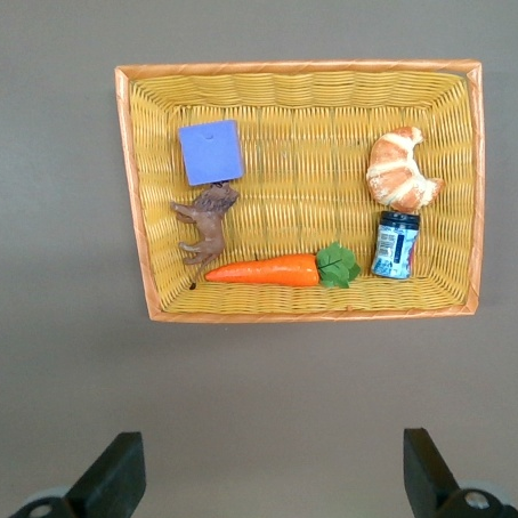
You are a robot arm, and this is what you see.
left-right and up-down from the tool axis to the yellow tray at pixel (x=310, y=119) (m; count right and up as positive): (+0.02, +0.20)
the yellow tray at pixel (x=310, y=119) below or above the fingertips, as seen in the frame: above
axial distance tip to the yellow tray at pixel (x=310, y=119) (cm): 39
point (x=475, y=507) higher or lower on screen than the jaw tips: lower
